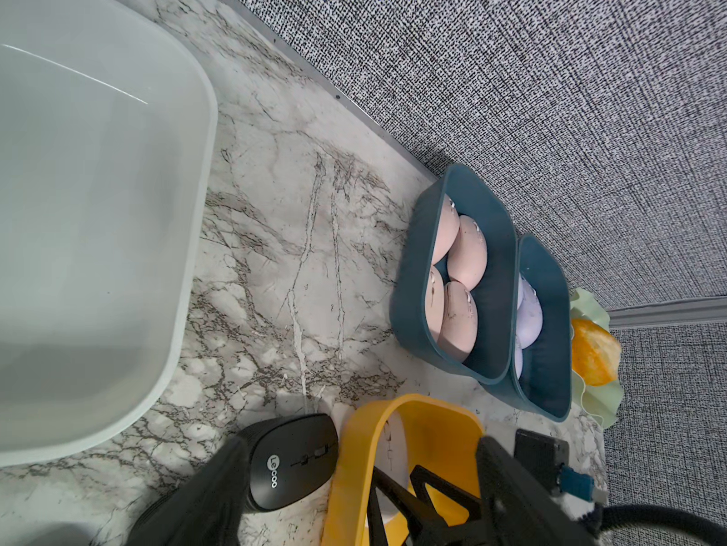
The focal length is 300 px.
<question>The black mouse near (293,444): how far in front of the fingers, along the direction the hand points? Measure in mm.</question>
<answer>About 94 mm.</answer>
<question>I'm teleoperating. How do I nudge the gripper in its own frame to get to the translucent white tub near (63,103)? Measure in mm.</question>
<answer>Left by 207 mm / up by 94 mm / forward by 182 mm.</answer>
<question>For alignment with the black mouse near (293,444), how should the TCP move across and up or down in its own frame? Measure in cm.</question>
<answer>Left by 4.8 cm / down by 12.7 cm.</answer>
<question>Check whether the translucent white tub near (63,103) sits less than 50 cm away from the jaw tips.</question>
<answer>Yes.</answer>
